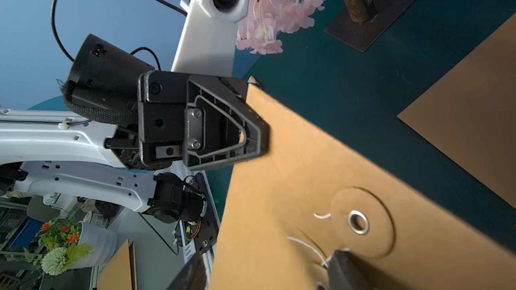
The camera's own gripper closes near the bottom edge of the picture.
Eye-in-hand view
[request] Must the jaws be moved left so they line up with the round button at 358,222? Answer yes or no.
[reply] No.
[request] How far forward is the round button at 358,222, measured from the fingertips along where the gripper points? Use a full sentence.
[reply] The approach depth from the fingertips to the round button at 358,222 is about 0.6cm.
